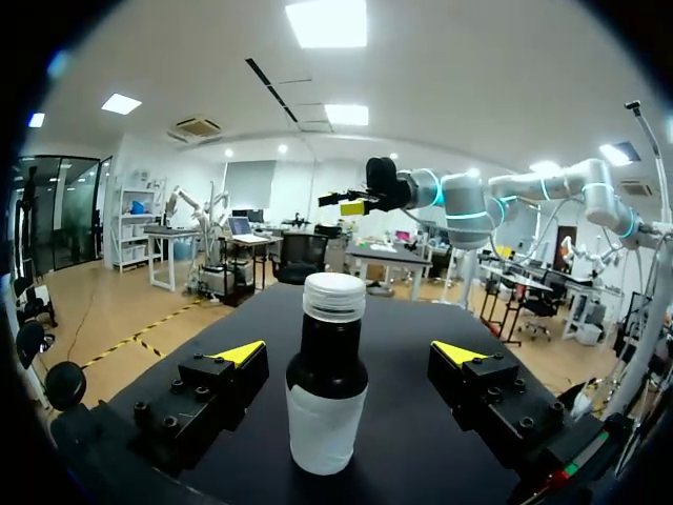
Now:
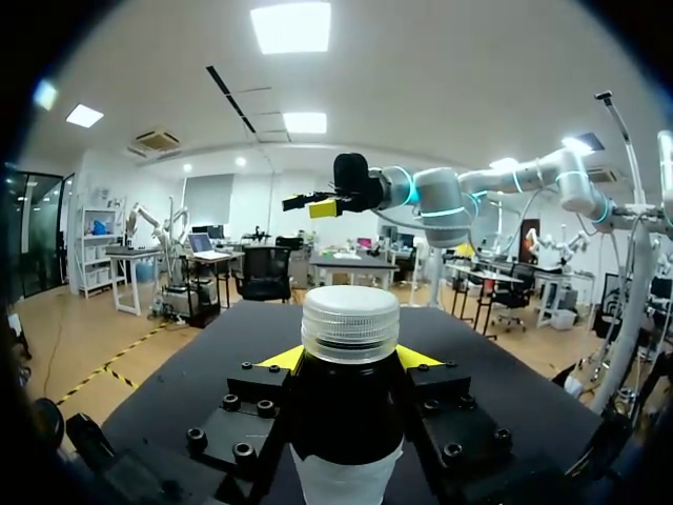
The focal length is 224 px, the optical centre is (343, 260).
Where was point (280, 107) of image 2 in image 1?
[321, 99]
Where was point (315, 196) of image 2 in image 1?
[349, 194]
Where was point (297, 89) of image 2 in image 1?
[337, 82]
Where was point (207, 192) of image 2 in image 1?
[249, 176]
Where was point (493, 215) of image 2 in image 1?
[531, 218]
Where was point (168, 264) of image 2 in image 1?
[206, 245]
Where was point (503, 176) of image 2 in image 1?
[531, 182]
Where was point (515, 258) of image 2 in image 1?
[550, 265]
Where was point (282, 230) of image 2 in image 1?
[321, 218]
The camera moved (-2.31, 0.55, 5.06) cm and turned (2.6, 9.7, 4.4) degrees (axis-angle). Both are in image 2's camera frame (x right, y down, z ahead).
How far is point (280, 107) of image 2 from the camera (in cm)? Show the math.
Match in image 1: (321, 99)
Lens distortion: too large to triangulate
Estimated depth ≈ 196.4 cm
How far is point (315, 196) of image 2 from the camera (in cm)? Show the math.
Match in image 1: (349, 194)
Lens distortion: small
Corrected for the turn = (349, 194) rotated by (-2.6, -9.7, -4.4) degrees = (306, 205)
Parallax in x = 306 - 315 = -9 px, too small to triangulate
Estimated depth ≈ 42.3 cm
